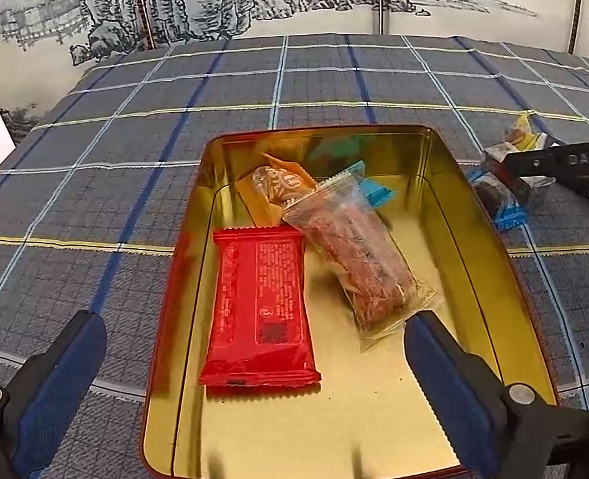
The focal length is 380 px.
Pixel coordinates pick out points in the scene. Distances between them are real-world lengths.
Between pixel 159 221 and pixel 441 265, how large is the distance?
0.690ft

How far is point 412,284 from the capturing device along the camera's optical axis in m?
0.217

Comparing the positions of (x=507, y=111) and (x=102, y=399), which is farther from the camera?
(x=507, y=111)

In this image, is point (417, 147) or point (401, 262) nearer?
point (401, 262)

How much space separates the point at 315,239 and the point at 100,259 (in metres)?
0.162

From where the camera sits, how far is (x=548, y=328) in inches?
7.95

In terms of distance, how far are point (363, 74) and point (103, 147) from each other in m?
0.335

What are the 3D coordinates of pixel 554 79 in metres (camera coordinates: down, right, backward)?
(-0.241, 0.427, -0.471)

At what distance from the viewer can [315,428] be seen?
0.177m

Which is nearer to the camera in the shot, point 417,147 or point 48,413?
point 48,413

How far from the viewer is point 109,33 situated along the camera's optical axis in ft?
2.178

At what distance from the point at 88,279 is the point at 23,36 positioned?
77.8cm

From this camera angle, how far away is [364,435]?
0.568 feet

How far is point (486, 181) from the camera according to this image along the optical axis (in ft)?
0.869

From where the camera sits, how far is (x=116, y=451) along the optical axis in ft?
0.539

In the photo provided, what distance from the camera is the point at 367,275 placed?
0.694 feet

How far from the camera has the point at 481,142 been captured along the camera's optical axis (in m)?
0.347

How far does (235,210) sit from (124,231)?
0.091 meters

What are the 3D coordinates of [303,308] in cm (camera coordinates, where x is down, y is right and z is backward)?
(3.9, 0.5, -21.3)

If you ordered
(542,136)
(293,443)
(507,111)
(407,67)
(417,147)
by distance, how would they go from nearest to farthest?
(293,443) < (417,147) < (542,136) < (507,111) < (407,67)

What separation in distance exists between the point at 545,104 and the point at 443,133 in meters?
0.203

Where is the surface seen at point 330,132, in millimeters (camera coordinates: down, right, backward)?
(-79, 28, -278)

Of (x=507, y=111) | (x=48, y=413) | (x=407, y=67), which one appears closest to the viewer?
(x=48, y=413)
